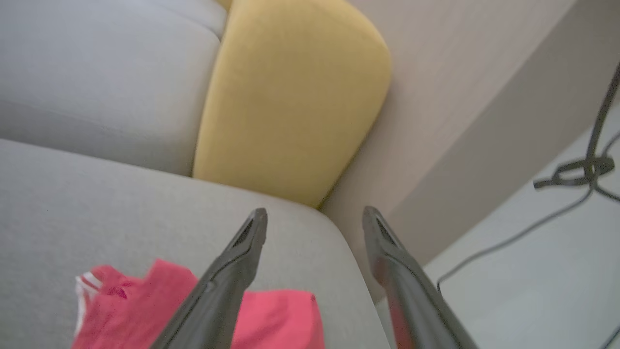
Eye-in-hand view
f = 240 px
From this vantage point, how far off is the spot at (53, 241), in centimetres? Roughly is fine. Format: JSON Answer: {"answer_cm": 21}
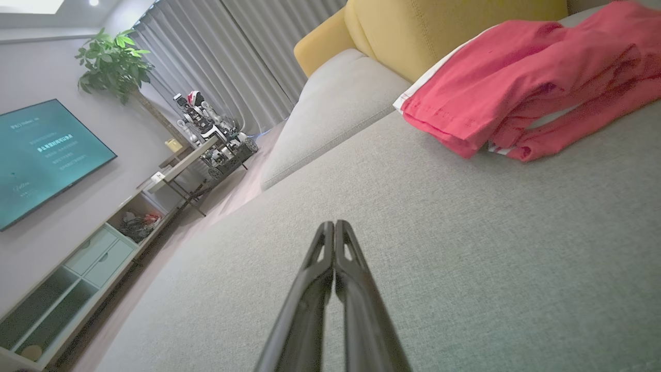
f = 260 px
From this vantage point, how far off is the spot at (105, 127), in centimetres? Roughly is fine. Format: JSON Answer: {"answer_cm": 280}
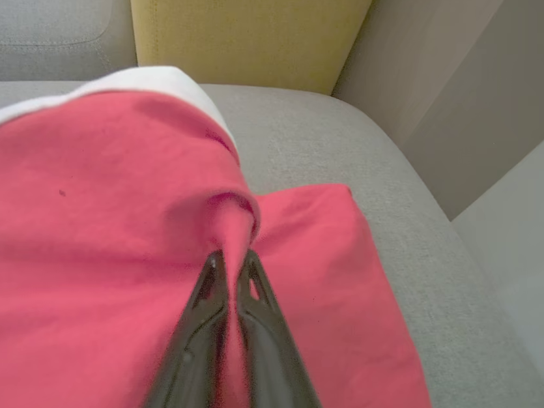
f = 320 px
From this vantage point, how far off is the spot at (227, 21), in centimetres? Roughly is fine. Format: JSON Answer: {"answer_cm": 41}
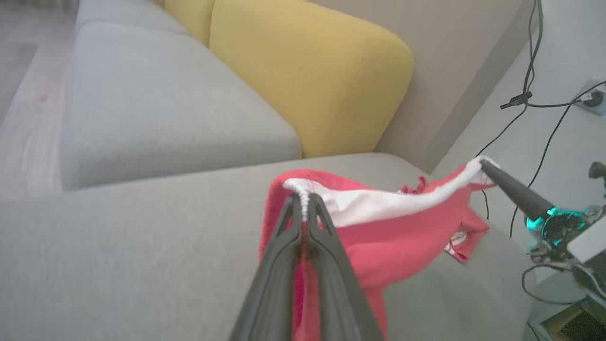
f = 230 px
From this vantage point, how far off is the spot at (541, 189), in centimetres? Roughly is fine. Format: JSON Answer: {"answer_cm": 76}
